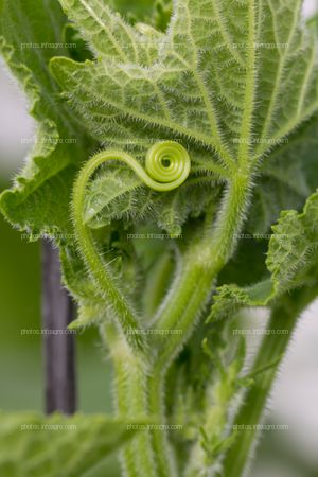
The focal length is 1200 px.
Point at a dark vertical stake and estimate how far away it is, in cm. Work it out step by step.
Position in the image: (57, 339)
Endpoints: (47, 242), (66, 413)
Size in pixels = sqrt((66 - 47)^2 + (413 - 242)^2) = 172 px
Actual size ≈ 6.7 cm
Distance from the camera = focal length * actual size / size in pixels = 1200 * 6.7 / 172 = 46.7 cm
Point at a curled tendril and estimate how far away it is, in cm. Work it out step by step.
Position in the image: (157, 179)
Endpoints: (102, 294), (157, 143)
Size in pixels = sqrt((157 - 102)^2 + (294 - 143)^2) = 161 px
Actual size ≈ 5.4 cm
Distance from the camera = focal length * actual size / size in pixels = 1200 * 5.4 / 161 = 40.2 cm
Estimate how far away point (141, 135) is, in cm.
41.0
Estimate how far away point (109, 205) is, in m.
0.405
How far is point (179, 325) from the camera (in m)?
0.417
